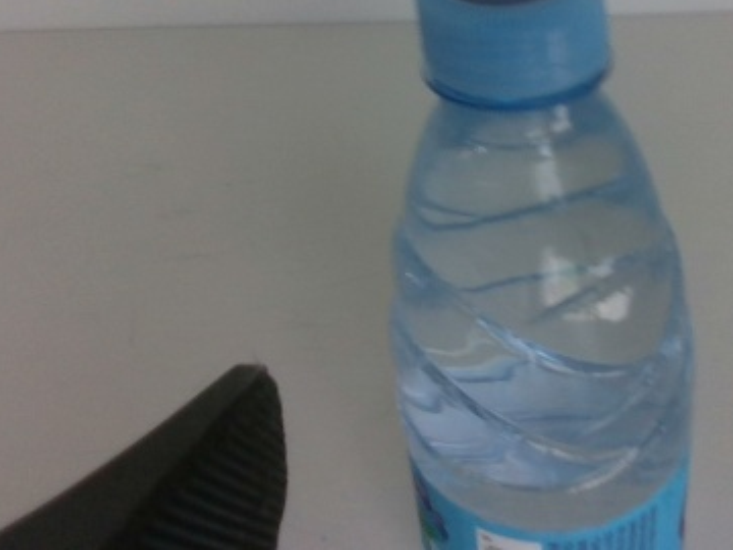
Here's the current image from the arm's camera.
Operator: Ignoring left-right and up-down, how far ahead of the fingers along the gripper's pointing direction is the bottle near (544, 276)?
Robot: About 45 millimetres, forward only.
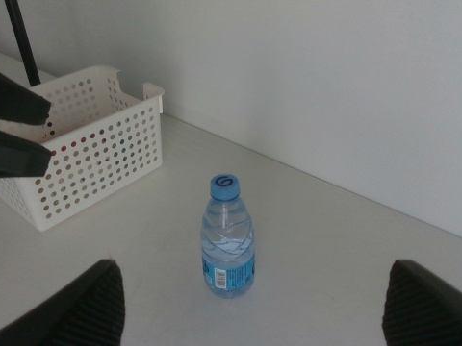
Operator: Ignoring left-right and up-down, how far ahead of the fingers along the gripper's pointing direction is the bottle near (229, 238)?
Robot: About 319 millimetres, forward only.
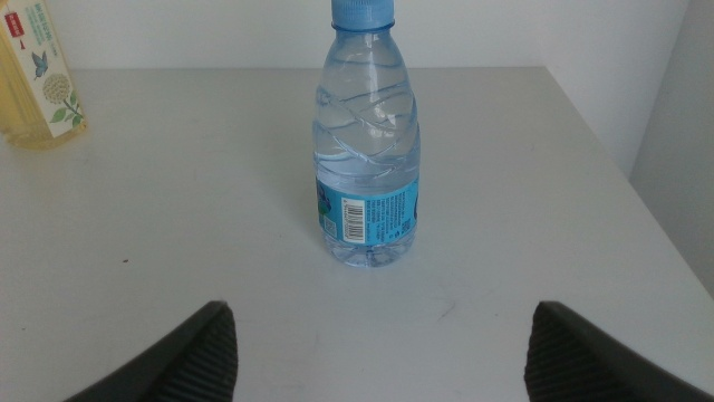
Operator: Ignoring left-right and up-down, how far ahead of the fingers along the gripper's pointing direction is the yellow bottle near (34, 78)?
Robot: About 339 millimetres, forward only.
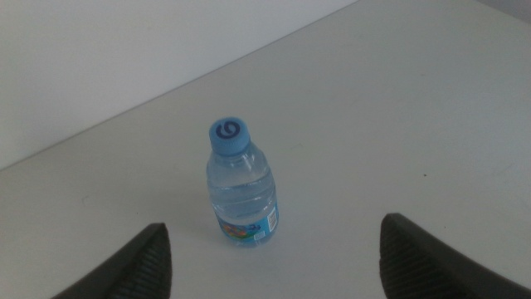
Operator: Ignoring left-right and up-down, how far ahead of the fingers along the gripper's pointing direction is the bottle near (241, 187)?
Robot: About 191 millimetres, forward only.
